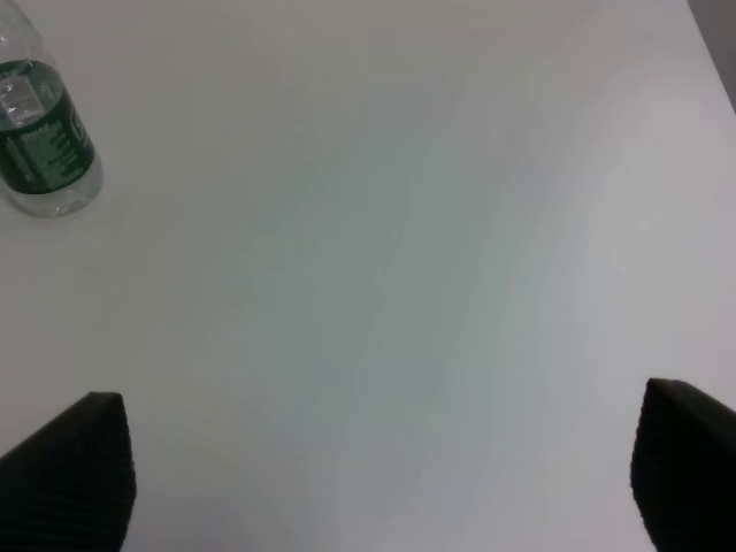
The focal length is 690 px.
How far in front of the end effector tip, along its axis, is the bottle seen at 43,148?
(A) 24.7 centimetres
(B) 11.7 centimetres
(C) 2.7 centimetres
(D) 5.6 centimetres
(A) 24.7 centimetres
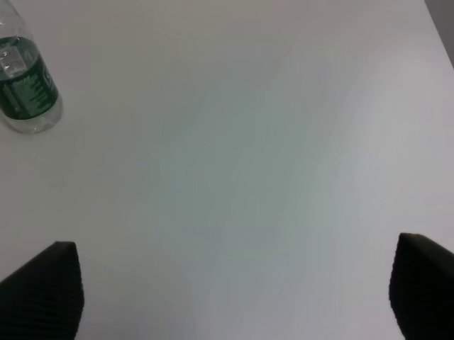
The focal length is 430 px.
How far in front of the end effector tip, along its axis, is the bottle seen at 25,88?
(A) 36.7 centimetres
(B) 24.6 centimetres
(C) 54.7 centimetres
(B) 24.6 centimetres
